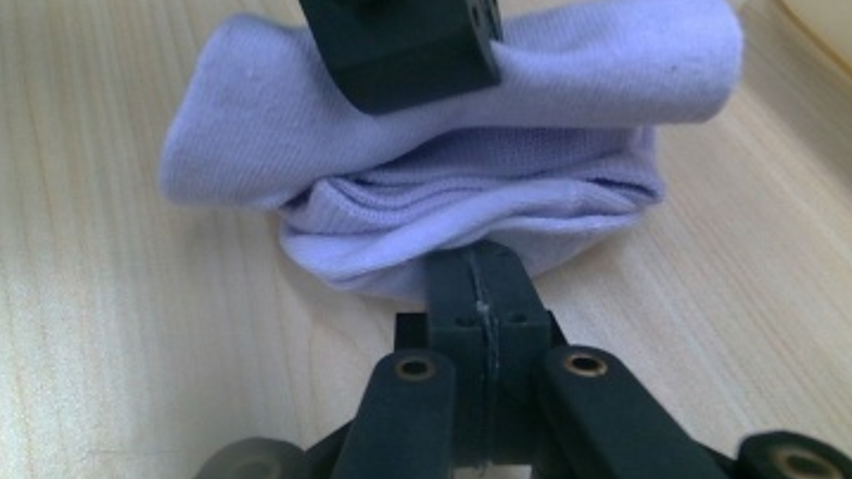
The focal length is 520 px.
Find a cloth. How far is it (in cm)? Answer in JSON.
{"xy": [511, 164], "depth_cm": 8.9}
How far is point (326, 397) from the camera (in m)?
0.107
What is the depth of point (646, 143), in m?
0.095
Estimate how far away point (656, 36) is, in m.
0.070
